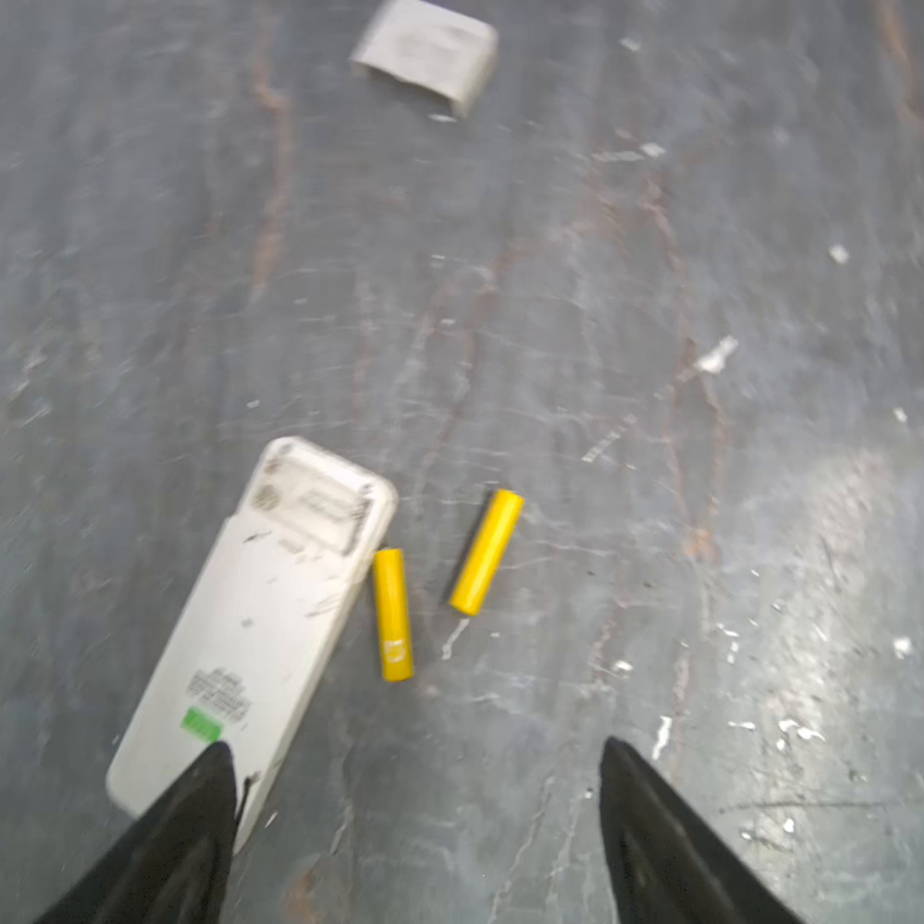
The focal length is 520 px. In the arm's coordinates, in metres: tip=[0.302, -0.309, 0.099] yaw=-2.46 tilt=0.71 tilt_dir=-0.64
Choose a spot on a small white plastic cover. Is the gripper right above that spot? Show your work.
Small white plastic cover: pixel (426, 52)
Going straight down, the gripper lands at: (469, 681)
Gap right in the picture ~ -0.010 m
Gap up in the picture ~ 0.241 m
Picture right, in the arm's axes = (cos(yaw), sin(yaw)) = (cos(-2.46), sin(-2.46)) = (-0.777, -0.630)
Picture up, in the arm's axes = (-sin(yaw), cos(yaw)) = (0.630, -0.777)
Move = gap right * picture right + gap up * picture up = -0.010 * (-0.777, -0.630) + 0.241 * (0.630, -0.777) = (0.160, -0.181) m
New position = tip + move = (0.302, -0.309) + (0.160, -0.181) = (0.462, -0.490) m
Length of the move = sqrt(0.160**2 + (-0.181)**2) = 0.242 m
Lined up (within 0.02 m)? 0.242 >= 0.02, so no
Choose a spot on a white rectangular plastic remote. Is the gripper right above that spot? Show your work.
White rectangular plastic remote: pixel (255, 624)
Going straight down, the gripper lands at: (469, 681)
Gap right in the picture ~ -0.075 m
Gap up in the picture ~ 0.019 m
Picture right, in the arm's axes = (cos(yaw), sin(yaw)) = (cos(-2.46), sin(-2.46)) = (-0.777, -0.630)
Picture up, in the arm's axes = (-sin(yaw), cos(yaw)) = (0.630, -0.777)
Move = gap right * picture right + gap up * picture up = -0.075 * (-0.777, -0.630) + 0.019 * (0.630, -0.777) = (0.070, 0.032) m
New position = tip + move = (0.302, -0.309) + (0.070, 0.032) = (0.372, -0.277) m
Length of the move = sqrt(0.070**2 + 0.032**2) = 0.077 m
Lined up (within 0.02 m)? 0.077 >= 0.02, so no
